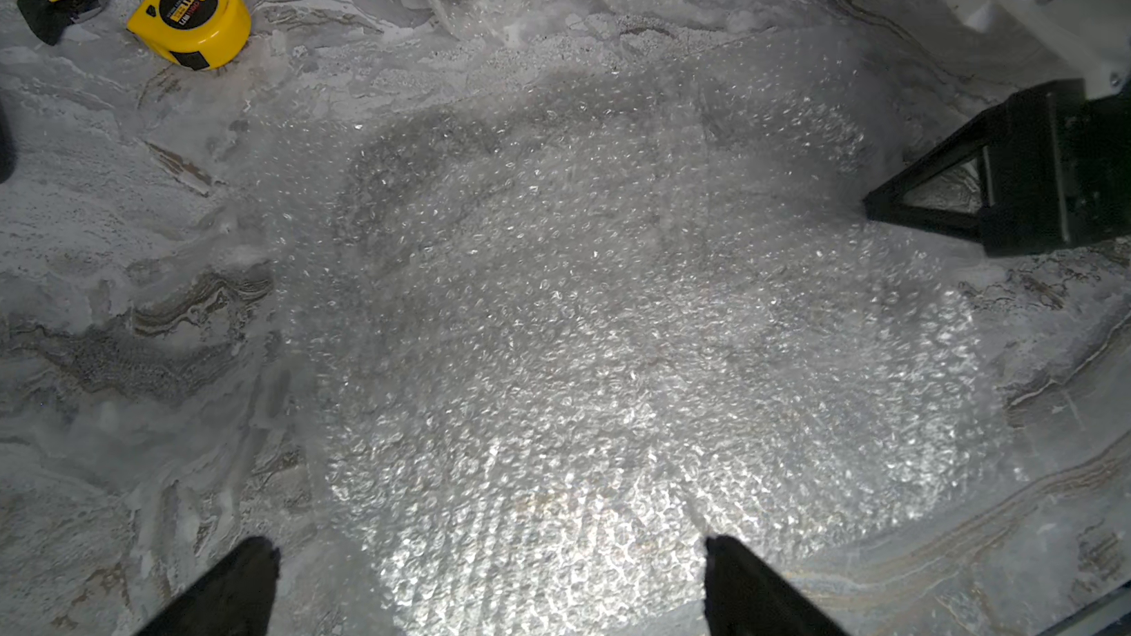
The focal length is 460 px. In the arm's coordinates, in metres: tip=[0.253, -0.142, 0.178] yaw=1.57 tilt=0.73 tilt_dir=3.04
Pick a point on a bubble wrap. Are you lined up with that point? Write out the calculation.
Bubble wrap: pixel (654, 356)
Spot straight below the gripper: (470, 489)
Gap right in the picture ≈ 0.111 m
Gap up in the picture ≈ 0.069 m
Picture right, in the arm's axes = (cos(yaw), sin(yaw)) = (cos(1.57), sin(1.57)) = (0.001, 1.000)
Picture up, in the arm's axes = (-sin(yaw), cos(yaw)) = (-1.000, 0.001)
Move = gap right × picture right + gap up × picture up = 0.111 × (0.001, 1.000) + 0.069 × (-1.000, 0.001) = (-0.069, 0.111) m
New position = tip + move = (0.253, -0.142) + (-0.069, 0.111) = (0.184, -0.031) m
Length of the move = √((-0.069)² + 0.111²) = 0.131 m
Lined up (within 0.02 m)? 0.131 ≥ 0.02, so no
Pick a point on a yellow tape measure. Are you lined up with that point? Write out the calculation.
Yellow tape measure: pixel (194, 20)
Spot straight below the gripper: (470, 489)
Gap right in the picture ≈ -0.167 m
Gap up in the picture ≈ 0.251 m
Picture right, in the arm's axes = (cos(yaw), sin(yaw)) = (cos(1.57), sin(1.57)) = (0.001, 1.000)
Picture up, in the arm's axes = (-sin(yaw), cos(yaw)) = (-1.000, 0.001)
Move = gap right × picture right + gap up × picture up = -0.167 × (0.001, 1.000) + 0.251 × (-1.000, 0.001) = (-0.251, -0.167) m
New position = tip + move = (0.253, -0.142) + (-0.251, -0.167) = (0.002, -0.309) m
Length of the move = √((-0.251)² + (-0.167)²) = 0.301 m
Lined up (within 0.02 m)? 0.301 ≥ 0.02, so no
